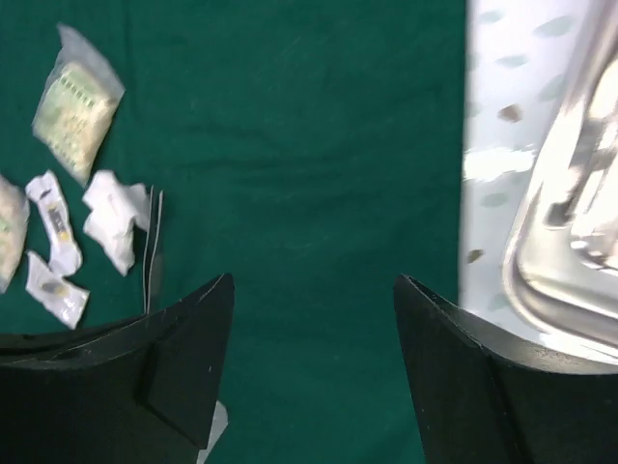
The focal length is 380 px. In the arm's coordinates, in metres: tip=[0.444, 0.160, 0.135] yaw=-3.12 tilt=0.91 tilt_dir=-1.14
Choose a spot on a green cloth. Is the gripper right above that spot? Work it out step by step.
Green cloth: pixel (294, 126)
Spot straight below the gripper: (394, 255)
Gap right in the picture ~ -0.072 m
Gap up in the picture ~ 0.090 m
Picture right, in the arm's axes = (cos(yaw), sin(yaw)) = (cos(-3.12), sin(-3.12)) = (-1.000, -0.022)
Picture up, in the arm's axes = (-sin(yaw), cos(yaw)) = (0.022, -1.000)
Move = gap right * picture right + gap up * picture up = -0.072 * (-1.000, -0.022) + 0.090 * (0.022, -1.000) = (0.074, -0.088) m
Target = tip + move = (0.444, 0.160) + (0.074, -0.088) = (0.518, 0.072) m
Length of the move = sqrt(0.074**2 + (-0.088)**2) = 0.115 m
Lined up (within 0.02 m)? 0.115 >= 0.02, so no
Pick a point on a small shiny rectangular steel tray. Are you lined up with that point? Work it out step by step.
Small shiny rectangular steel tray: pixel (561, 256)
Spot straight below the gripper: (394, 255)
Gap right in the picture ~ 0.095 m
Gap up in the picture ~ 0.003 m
Picture right, in the arm's axes = (cos(yaw), sin(yaw)) = (cos(-3.12), sin(-3.12)) = (-1.000, -0.022)
Picture up, in the arm's axes = (-sin(yaw), cos(yaw)) = (0.022, -1.000)
Move = gap right * picture right + gap up * picture up = 0.095 * (-1.000, -0.022) + 0.003 * (0.022, -1.000) = (-0.095, -0.005) m
Target = tip + move = (0.444, 0.160) + (-0.095, -0.005) = (0.349, 0.155) m
Length of the move = sqrt((-0.095)**2 + (-0.005)**2) = 0.095 m
Lined up (within 0.02 m)? 0.095 >= 0.02, so no
